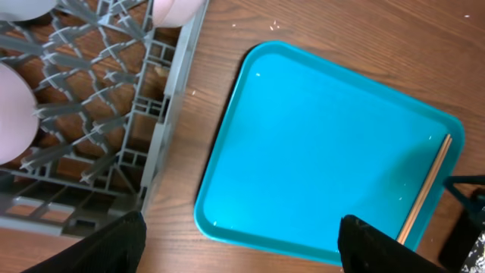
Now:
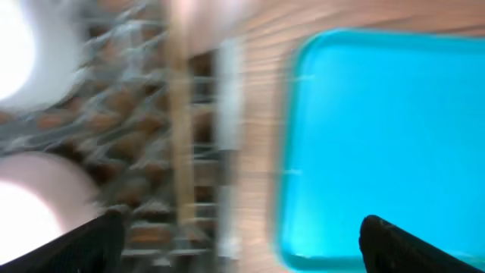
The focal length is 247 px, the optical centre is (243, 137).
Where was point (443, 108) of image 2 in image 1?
[346, 128]
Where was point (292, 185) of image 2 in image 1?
[219, 158]
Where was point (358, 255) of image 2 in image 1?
[259, 233]
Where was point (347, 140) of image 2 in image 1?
[271, 132]
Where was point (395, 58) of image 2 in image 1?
[319, 79]
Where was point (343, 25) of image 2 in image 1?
[288, 41]
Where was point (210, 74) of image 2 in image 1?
[173, 44]
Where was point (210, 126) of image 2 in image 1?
[161, 87]
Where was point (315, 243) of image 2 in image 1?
[226, 214]
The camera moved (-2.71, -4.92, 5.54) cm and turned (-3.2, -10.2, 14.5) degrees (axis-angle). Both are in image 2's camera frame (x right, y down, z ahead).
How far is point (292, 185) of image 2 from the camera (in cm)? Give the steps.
Same point in image 1: (219, 158)
Lens distortion: small
Without the rotation = (219, 158) rotated by (3.2, 10.2, -14.5) degrees = (267, 144)
Shift in y = 144 - 185 = -41 px
Pixels from centre = 144 - 137 = 7 px
Depth = (focal length · move down - pixels from centre · move ahead) / shift = (247 · (-4.92) - 7 · 5.54) / (-41) = (-1215.24 - 38.78) / (-41) = -1254.02 / (-41) = 30.6 cm
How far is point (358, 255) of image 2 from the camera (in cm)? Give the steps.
Same point in image 1: (259, 233)
Lens distortion: small
Without the rotation = (259, 233) rotated by (3.2, 10.2, -14.5) degrees = (325, 208)
Shift in y = 208 - 255 = -47 px
Pixels from centre = 208 - 137 = 71 px
Depth = (focal length · move down - pixels from centre · move ahead) / shift = (247 · (-4.92) - 71 · 5.54) / (-47) = (-1215.24 - 393.34) / (-47) = -1608.58 / (-47) = 34.2 cm
